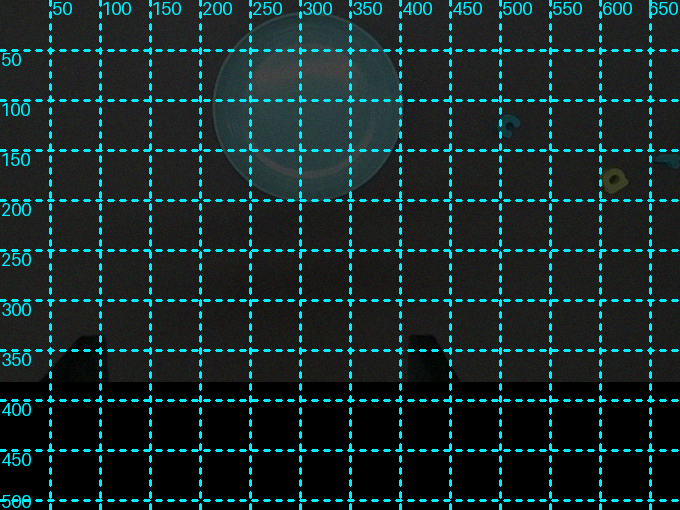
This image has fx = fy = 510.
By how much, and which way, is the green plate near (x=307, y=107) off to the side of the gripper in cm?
Right 2.7 centimeters.
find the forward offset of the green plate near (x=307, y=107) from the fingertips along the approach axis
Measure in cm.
39.5 centimeters.
